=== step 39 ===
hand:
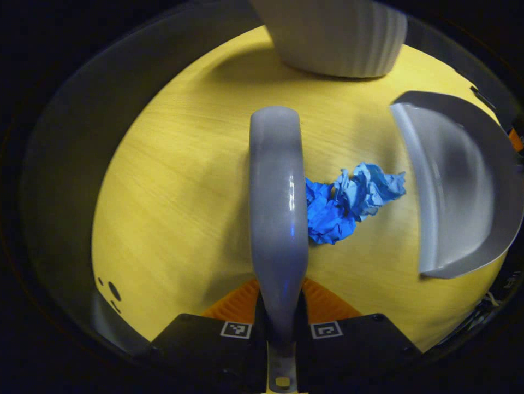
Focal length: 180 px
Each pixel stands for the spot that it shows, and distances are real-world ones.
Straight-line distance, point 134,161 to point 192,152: 12 centimeters.
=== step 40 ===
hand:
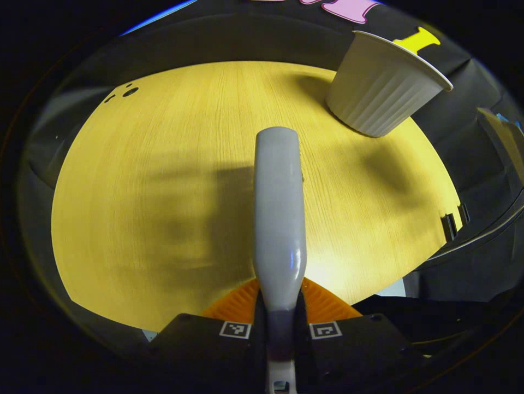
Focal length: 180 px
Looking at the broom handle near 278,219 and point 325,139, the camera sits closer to the broom handle near 278,219.
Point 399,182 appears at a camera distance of 25 centimeters.
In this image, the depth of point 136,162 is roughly 20 centimeters.
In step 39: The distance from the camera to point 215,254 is 15 centimeters.
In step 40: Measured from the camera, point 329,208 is 21 centimeters away.
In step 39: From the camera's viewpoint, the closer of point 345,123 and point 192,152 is point 345,123.
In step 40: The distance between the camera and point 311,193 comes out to 22 centimeters.
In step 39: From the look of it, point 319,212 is 12 centimeters from the camera.
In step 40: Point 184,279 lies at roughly 16 centimeters from the camera.
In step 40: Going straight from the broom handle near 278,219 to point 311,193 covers 13 centimeters.
